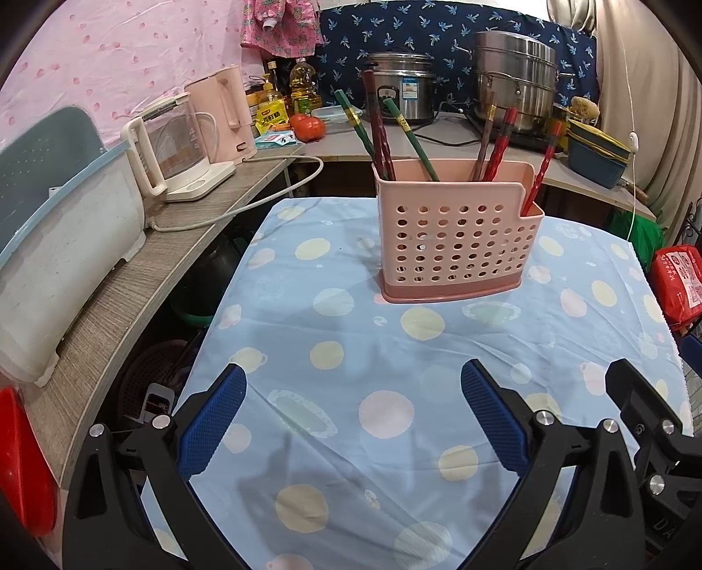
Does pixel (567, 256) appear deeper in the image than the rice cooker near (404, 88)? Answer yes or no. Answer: No.
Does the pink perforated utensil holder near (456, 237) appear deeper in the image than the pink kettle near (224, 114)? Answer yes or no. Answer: No.
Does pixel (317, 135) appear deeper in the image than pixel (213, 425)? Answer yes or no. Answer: Yes.
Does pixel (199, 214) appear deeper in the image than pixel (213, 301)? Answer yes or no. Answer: No.
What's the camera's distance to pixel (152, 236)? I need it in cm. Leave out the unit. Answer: 37
